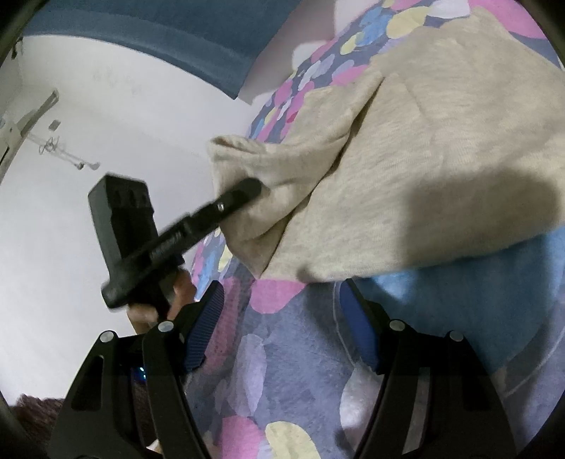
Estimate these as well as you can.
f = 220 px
> From pixel (450, 189), how far is pixel (361, 189)? [inches] Reply in plain English.
I get 3.0 in.
> Pixel (350, 400) — depth? [inches] Reply in plain English.
Estimated at 3.3 in.
> What distance is pixel (283, 380) from the camera at? [inches] Reply in plain English.
I'd estimate 5.3 in.
